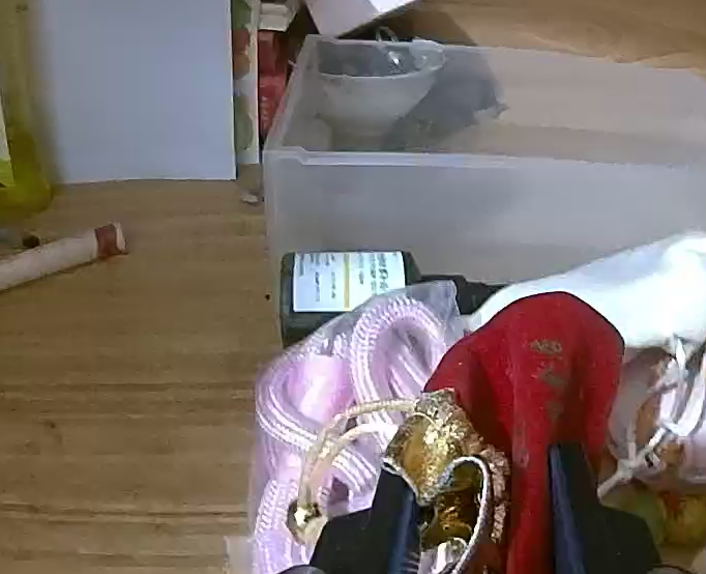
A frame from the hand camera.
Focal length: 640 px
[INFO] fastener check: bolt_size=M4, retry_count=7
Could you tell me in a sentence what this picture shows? A gripper is over a cluttered wooden surface, by a red cloth item with a gold drawstring part, a bag of pink cord, a dark bottle and a translucent plastic bin.
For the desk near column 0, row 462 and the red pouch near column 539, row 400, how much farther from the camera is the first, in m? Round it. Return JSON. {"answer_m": 0.10}
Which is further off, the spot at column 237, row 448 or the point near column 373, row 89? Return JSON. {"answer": "point near column 373, row 89"}
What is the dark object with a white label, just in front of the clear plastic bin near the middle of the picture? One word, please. Bottle
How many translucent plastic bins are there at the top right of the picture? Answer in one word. One
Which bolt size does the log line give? The log line gives a bolt size of M4.
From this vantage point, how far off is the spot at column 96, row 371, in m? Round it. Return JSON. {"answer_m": 0.25}
